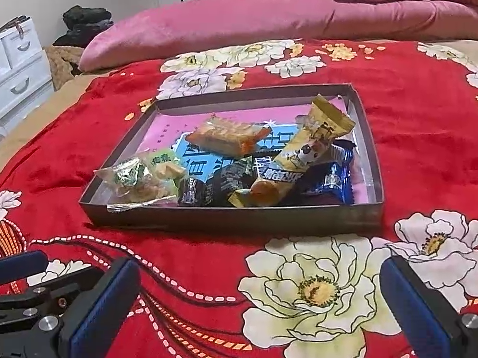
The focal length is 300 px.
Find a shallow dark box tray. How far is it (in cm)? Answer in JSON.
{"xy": [236, 217], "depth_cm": 24.3}
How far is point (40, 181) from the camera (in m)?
0.369
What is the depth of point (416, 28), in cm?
65.1
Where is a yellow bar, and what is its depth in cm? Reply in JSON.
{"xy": [304, 146], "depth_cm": 23.0}
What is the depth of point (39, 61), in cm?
123.8
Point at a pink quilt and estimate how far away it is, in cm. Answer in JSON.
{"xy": [313, 12], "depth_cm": 66.3}
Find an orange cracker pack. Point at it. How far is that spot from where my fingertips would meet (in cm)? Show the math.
Where the fingertips would meet: at (264, 256), depth ~ 12.9 cm
Orange cracker pack: at (227, 137), depth ~ 32.8 cm
Forward = object depth - fingertip depth = 32.8 - 12.9 = 19.9 cm
Right of the fingertips ~ -4.0 cm
Down from the fingertips ~ -7.9 cm
Distance = sqrt(forward**2 + right**2 + down**2) = sqrt(19.9**2 + (-4.0)**2 + (-7.9)**2) = 21.8 cm
